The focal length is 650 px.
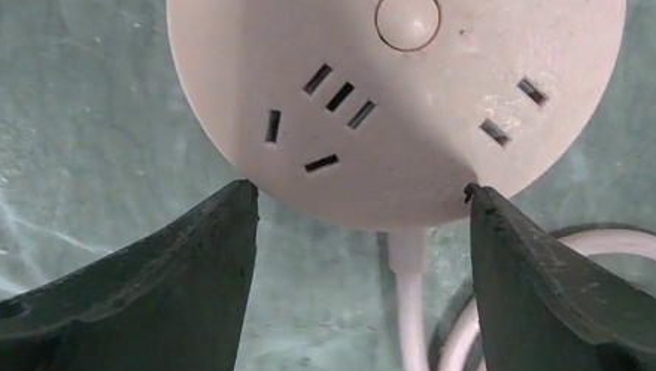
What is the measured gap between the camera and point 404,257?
189 millimetres

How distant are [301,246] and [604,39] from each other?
0.321 ft

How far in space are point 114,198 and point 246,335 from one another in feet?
0.181

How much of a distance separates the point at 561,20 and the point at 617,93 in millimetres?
51

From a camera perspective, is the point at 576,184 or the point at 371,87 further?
the point at 576,184

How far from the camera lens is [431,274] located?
0.631 feet

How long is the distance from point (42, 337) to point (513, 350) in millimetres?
63

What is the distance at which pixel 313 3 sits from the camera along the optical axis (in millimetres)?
131

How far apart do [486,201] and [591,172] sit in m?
0.072

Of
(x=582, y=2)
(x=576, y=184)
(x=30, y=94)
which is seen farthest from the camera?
(x=576, y=184)

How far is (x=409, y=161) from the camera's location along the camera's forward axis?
14.6 centimetres

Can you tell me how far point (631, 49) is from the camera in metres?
0.170

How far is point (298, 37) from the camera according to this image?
0.438 ft

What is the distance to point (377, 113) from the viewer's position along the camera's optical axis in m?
0.141

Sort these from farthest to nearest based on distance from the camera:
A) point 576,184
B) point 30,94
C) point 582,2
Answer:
point 576,184, point 30,94, point 582,2

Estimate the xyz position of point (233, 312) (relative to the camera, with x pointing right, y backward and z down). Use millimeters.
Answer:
(-18, -129, 24)

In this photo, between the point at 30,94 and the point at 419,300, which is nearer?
the point at 30,94

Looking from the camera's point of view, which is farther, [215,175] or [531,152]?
[215,175]

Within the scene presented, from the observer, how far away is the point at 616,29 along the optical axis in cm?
13.7

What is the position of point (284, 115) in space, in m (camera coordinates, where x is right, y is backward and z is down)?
(-0.009, -0.140, -0.015)

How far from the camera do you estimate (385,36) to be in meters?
0.134

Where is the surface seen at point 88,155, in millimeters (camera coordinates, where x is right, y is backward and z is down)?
(-61, -171, -8)

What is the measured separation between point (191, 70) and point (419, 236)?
0.084 m
